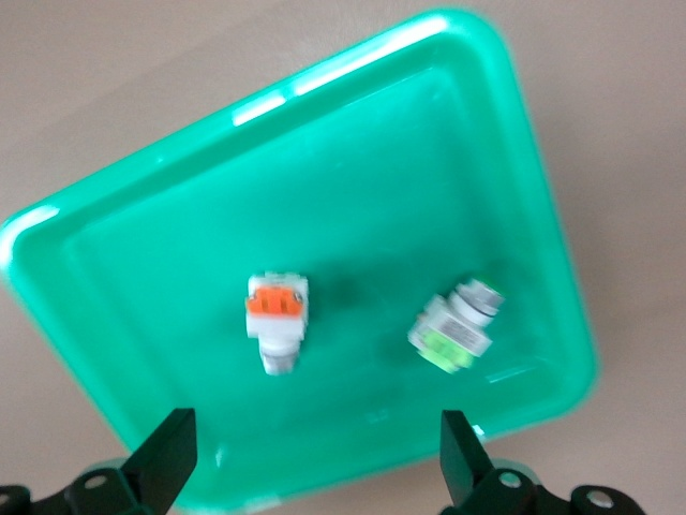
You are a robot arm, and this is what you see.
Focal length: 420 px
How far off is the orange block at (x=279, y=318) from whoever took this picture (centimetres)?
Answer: 26 centimetres
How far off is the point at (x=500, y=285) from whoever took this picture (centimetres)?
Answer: 28 centimetres
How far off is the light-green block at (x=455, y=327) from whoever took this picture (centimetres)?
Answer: 26 centimetres
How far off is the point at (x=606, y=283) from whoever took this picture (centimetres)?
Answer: 28 centimetres
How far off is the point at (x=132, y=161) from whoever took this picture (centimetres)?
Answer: 24 centimetres
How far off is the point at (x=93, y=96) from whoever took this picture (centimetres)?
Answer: 25 centimetres
